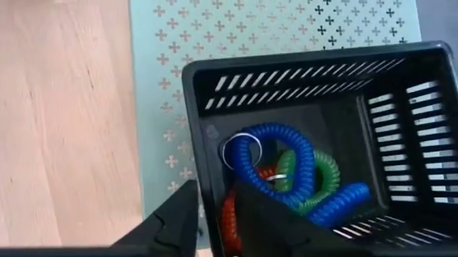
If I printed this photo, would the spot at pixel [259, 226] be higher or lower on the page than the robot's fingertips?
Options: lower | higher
lower

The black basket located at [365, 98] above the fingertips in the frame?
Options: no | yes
yes

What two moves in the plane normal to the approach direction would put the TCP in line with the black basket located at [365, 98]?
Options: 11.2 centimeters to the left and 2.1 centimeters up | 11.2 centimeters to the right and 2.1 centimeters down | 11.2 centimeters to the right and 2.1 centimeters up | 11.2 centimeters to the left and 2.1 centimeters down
11.2 centimeters to the right and 2.1 centimeters up

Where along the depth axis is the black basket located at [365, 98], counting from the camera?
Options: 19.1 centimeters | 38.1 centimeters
19.1 centimeters

